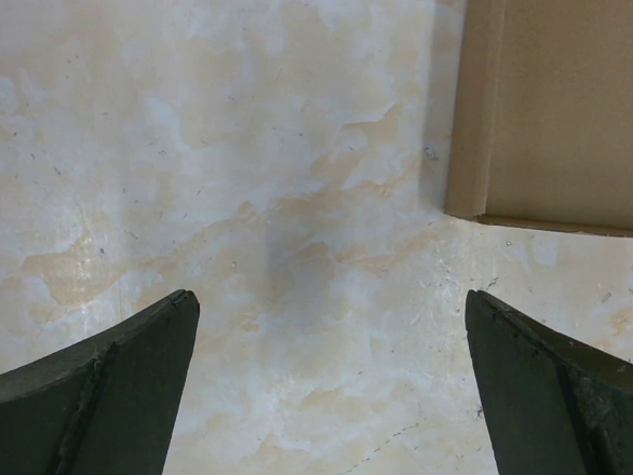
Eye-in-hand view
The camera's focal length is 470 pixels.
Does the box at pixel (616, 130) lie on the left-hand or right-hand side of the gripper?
Right
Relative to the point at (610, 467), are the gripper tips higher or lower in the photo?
Higher
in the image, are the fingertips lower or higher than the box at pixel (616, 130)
Lower
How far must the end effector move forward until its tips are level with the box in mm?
About 102 millimeters
